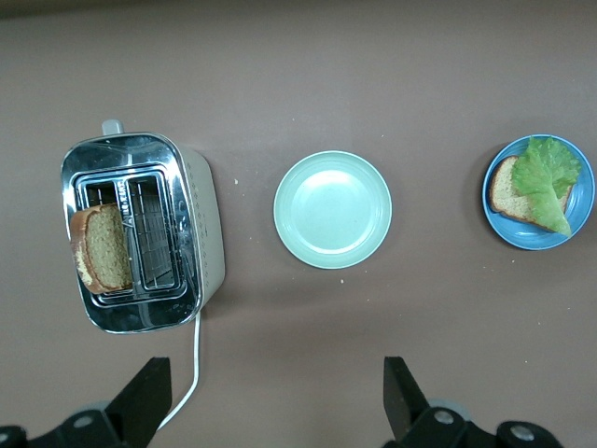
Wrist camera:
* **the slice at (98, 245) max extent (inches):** 3.9
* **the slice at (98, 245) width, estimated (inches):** 2.5
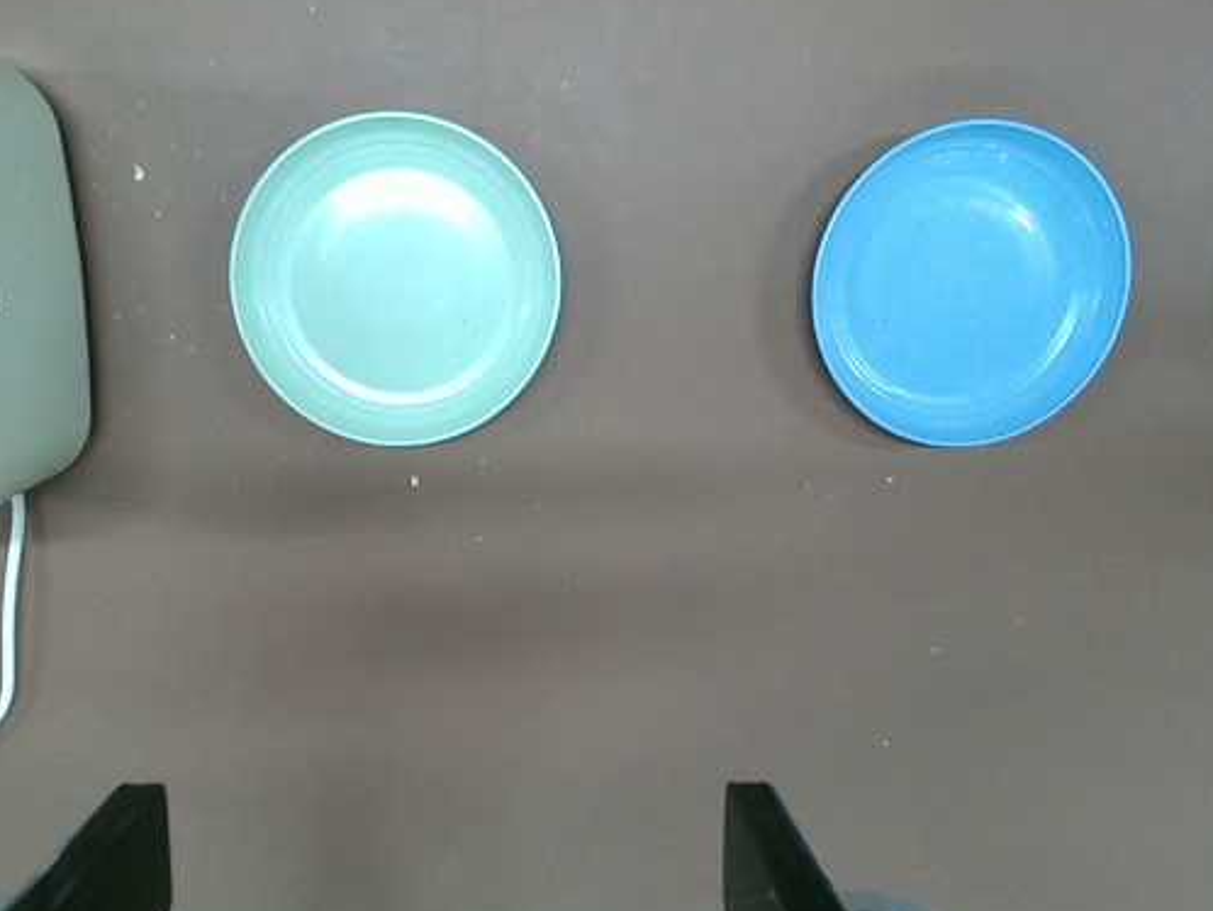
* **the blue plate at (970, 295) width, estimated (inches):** 7.5
